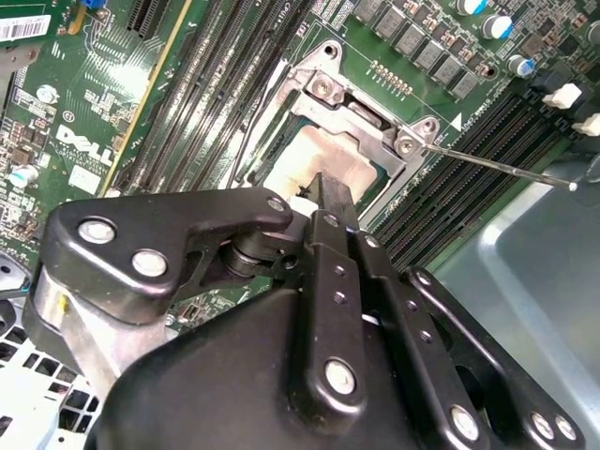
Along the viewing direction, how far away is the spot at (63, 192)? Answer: 19 centimetres.
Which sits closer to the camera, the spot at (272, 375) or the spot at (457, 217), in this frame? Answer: The spot at (272, 375).
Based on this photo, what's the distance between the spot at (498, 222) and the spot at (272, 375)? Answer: 17 centimetres.
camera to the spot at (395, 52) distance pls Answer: 15 centimetres.
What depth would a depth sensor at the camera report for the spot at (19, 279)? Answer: 23 centimetres.
